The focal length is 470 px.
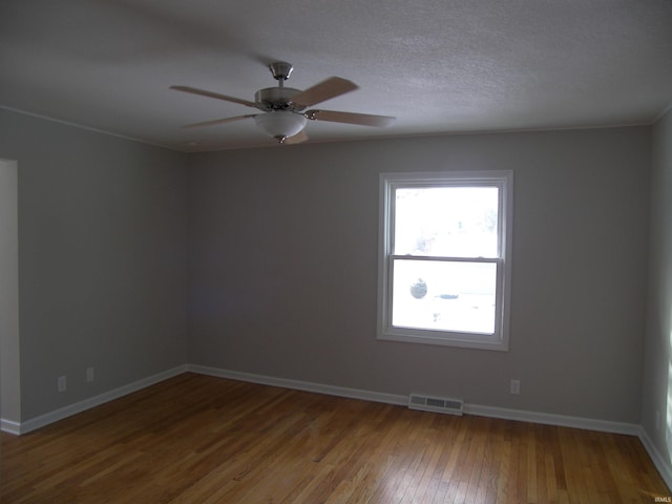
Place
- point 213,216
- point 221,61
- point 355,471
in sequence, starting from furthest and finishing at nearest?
1. point 213,216
2. point 355,471
3. point 221,61

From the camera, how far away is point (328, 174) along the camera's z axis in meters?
4.61

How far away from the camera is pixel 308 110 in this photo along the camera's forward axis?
2.50m

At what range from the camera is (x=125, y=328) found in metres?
4.55

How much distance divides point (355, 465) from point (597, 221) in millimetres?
2691

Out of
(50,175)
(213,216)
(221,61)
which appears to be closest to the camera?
(221,61)

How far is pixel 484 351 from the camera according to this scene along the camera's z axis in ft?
13.6

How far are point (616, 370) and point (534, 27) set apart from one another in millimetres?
2998

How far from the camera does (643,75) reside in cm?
255

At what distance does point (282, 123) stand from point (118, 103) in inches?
62.2

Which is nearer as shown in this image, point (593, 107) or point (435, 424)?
point (593, 107)

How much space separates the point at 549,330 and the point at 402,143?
6.82ft

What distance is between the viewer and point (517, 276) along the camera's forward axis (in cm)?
402

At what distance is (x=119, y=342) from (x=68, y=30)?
10.4 ft

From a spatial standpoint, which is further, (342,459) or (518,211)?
(518,211)

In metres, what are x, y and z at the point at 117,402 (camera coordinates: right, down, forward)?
(-2.02, 1.39, 4.32)

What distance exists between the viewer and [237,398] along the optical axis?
4527 mm

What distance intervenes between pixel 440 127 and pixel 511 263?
131cm

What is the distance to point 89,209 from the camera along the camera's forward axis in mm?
4117

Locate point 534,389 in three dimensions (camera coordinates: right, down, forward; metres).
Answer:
(1.70, 1.17, 4.00)

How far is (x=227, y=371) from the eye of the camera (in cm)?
516

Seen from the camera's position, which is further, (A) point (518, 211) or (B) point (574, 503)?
(A) point (518, 211)

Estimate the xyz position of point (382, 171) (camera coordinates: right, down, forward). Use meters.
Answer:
(0.44, -0.76, 4.41)
